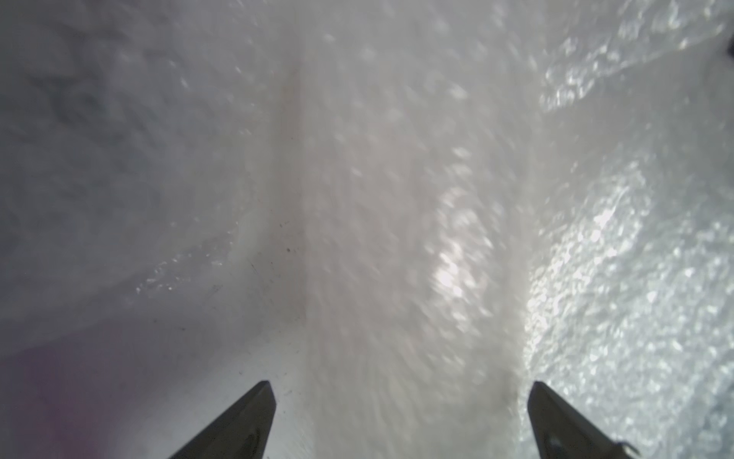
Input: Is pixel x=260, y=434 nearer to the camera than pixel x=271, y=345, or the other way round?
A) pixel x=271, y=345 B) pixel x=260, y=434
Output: B) pixel x=260, y=434
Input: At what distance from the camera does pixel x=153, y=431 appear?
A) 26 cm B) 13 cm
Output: B) 13 cm
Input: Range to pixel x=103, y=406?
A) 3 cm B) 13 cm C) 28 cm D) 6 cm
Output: B) 13 cm
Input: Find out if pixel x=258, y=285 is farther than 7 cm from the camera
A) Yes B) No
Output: A) Yes
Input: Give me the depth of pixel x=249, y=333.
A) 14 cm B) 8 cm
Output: A) 14 cm
